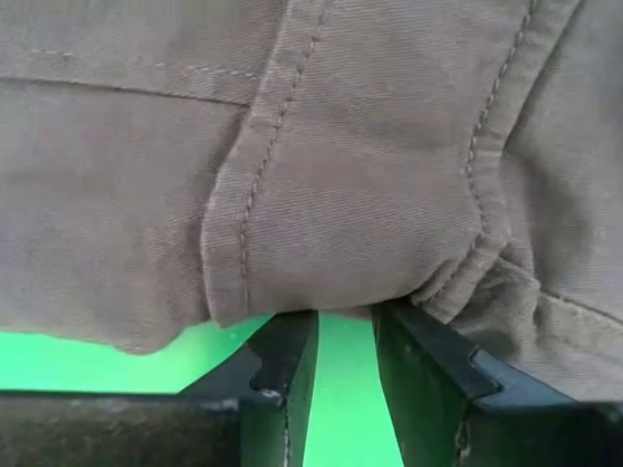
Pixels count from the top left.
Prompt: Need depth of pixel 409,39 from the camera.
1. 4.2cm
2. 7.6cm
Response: 2.

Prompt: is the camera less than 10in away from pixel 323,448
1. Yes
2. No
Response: 1.

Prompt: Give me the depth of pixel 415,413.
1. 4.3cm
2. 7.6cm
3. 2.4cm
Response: 2.

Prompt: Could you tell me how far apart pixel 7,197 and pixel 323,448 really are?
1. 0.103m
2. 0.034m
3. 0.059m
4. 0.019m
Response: 1.

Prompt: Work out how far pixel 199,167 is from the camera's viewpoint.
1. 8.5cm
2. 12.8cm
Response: 1.

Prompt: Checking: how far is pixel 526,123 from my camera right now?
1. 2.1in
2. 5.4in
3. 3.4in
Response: 3.

